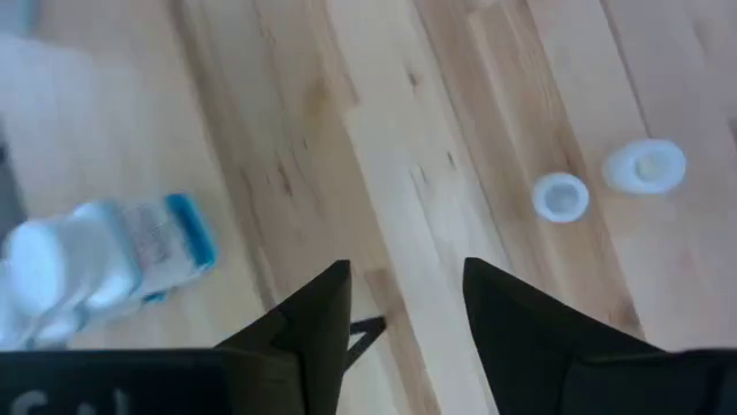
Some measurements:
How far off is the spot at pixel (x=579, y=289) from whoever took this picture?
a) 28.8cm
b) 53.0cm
a)

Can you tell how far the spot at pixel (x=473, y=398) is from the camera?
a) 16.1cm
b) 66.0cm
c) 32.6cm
c)

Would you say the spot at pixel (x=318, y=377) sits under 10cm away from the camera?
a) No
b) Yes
b)

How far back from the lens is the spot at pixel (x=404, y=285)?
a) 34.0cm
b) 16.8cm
a)

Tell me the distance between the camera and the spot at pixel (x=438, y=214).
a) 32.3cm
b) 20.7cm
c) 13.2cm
a)

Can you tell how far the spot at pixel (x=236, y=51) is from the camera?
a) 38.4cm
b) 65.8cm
a)

